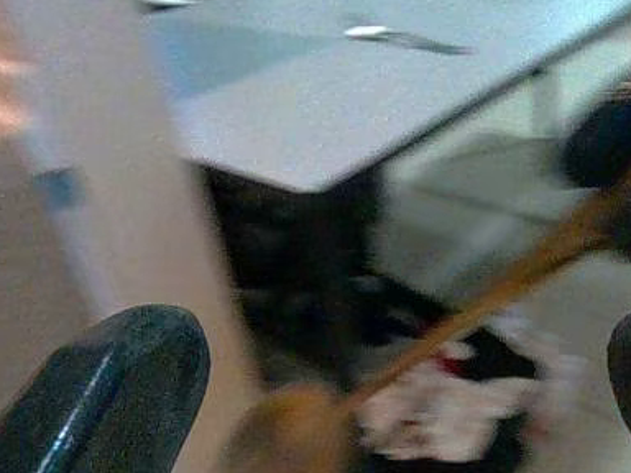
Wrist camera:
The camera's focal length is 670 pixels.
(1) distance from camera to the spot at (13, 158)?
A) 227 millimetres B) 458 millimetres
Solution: B) 458 millimetres
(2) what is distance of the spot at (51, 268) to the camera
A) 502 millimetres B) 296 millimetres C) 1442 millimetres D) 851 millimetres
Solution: A) 502 millimetres
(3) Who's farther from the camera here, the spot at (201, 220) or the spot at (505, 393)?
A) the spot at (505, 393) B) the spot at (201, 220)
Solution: A) the spot at (505, 393)
